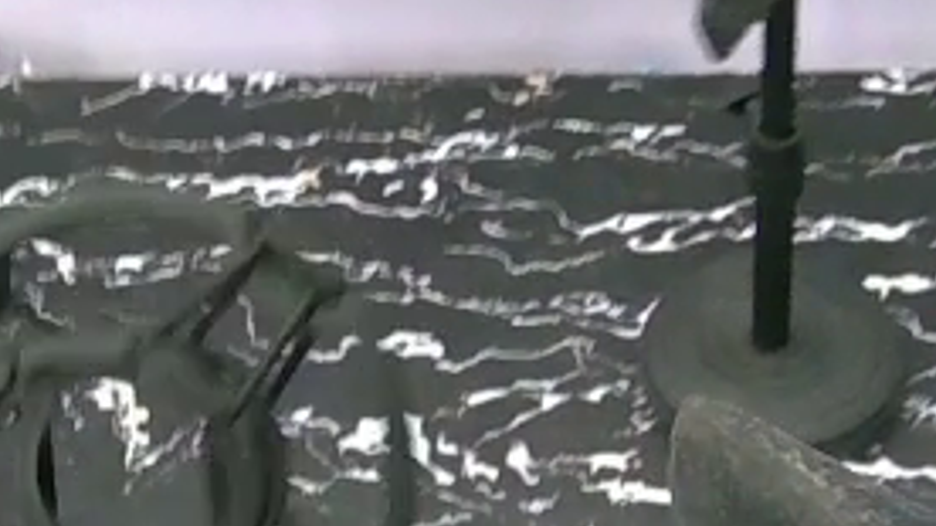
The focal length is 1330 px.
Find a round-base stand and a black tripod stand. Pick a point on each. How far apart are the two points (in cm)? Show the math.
Round-base stand: pixel (832, 388), depth ≈ 56.5 cm
Black tripod stand: pixel (764, 337), depth ≈ 57.8 cm
Gap in the image plane ≈ 3.3 cm
Depth gap = 57.8 - 56.5 = 1.3 cm
Total distance = √(gap in the image plane² + depth gap²) = √(3.3² + 1.3²) = 3.5 cm
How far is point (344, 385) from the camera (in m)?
0.649
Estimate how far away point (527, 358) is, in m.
0.635
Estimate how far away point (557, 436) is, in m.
0.601
